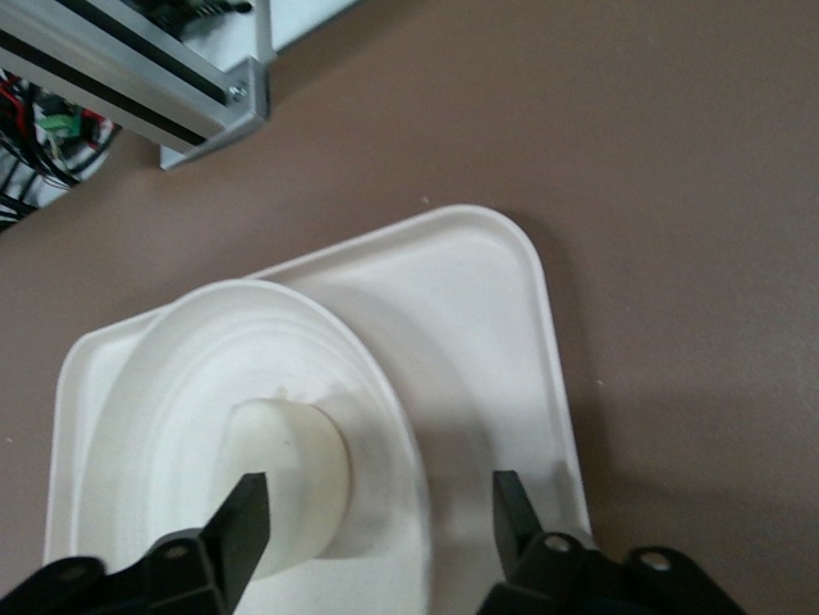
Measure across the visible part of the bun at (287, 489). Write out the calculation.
Real span ≈ 6.4 cm
Endpoints: (248, 401), (317, 555)
Span in pixels = √((317 − 248)² + (555 − 401)²) = 169 px
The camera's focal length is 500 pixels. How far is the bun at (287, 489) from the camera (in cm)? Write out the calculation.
Depth = focal length × real span ÷ span in pixels = 500 × 6.4 ÷ 169 = 18.9 cm
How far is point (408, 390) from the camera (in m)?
0.19
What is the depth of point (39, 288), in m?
0.36
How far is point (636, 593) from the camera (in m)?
0.10
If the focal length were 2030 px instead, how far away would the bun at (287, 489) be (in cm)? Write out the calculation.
Depth = focal length × real span ÷ span in pixels = 2030 × 6.4 ÷ 169 = 76.9 cm
